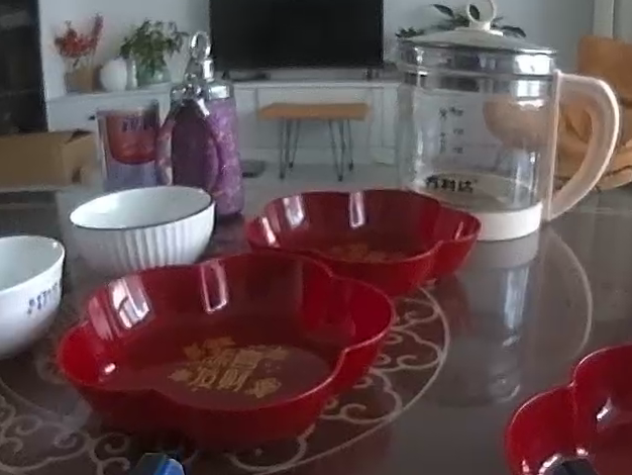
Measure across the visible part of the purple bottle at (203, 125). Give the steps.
Actual span ≈ 7.3 cm
Opposite edges: (159, 130), (235, 122)
Apparent span = √((235 − 159)² + (130 − 122)²) = 76 px
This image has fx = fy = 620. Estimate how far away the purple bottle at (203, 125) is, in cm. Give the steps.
Distance = focal length × actual span ÷ apparent span = 620 × 7.3 ÷ 76 = 59.6 cm
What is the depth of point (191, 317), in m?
0.394
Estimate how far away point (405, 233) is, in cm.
54.3
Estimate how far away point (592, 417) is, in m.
0.283
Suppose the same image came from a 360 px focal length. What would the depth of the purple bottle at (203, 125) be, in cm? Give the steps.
Distance = focal length × actual span ÷ apparent span = 360 × 7.3 ÷ 76 = 34.6 cm
